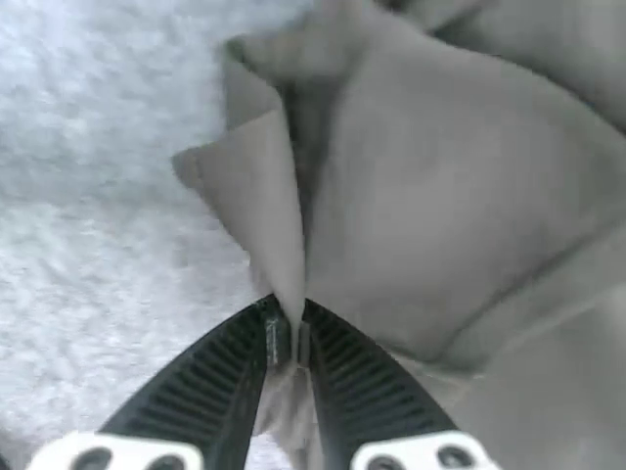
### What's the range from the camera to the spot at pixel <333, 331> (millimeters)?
116 mm.

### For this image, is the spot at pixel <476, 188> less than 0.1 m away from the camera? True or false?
False.

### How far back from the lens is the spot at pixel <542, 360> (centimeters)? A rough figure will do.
17 cm.

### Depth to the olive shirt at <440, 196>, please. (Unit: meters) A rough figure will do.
0.14 m.

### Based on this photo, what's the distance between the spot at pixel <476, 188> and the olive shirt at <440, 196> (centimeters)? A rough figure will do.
1 cm.

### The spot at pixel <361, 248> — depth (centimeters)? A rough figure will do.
15 cm.

